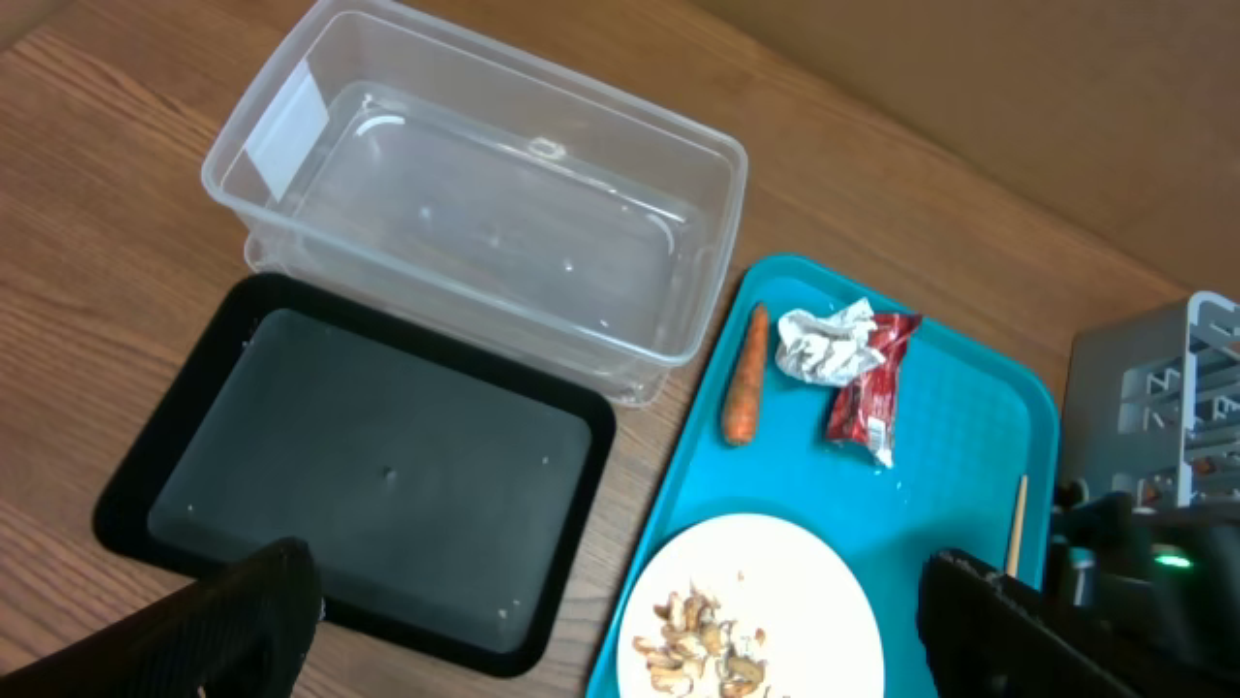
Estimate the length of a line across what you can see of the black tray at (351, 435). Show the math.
Actual size ≈ 27.4 cm
Edges: (161, 402), (578, 537)
Size in the image = √((578 - 161)² + (537 - 402)²) = 438 px
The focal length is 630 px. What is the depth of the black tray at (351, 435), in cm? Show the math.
Depth = focal length · actual size / size in the image = 630 · 27.4 / 438 = 39.4 cm
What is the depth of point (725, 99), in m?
0.604
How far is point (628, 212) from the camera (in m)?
0.533
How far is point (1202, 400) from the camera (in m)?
0.523
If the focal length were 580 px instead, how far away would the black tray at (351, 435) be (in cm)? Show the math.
Depth = focal length · actual size / size in the image = 580 · 27.4 / 438 = 36.3 cm
